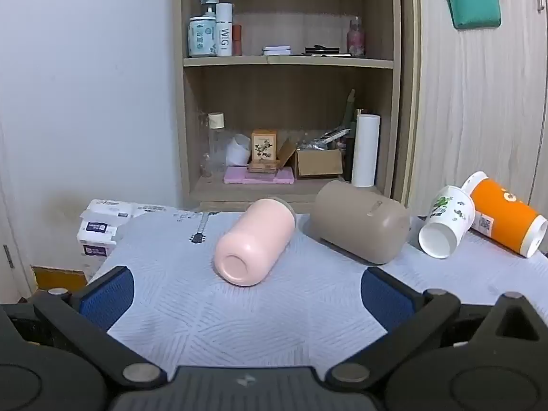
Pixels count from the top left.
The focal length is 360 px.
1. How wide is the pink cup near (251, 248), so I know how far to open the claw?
0.056 meters
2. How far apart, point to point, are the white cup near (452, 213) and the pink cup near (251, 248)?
0.252 meters
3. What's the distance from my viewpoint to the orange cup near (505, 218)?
0.381 meters
